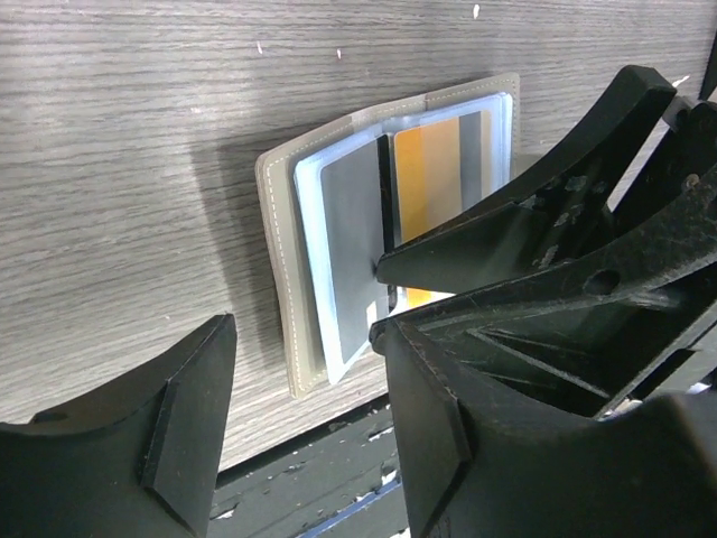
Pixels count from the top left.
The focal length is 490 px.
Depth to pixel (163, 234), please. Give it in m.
Approximately 0.165 m.

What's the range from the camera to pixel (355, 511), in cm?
Looks like 28.1 cm.

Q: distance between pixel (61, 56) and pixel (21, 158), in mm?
32 mm or so.

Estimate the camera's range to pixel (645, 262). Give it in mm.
Approximately 138 mm.

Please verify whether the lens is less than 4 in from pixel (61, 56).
no

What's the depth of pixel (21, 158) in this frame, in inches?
I'd estimate 5.2 in.

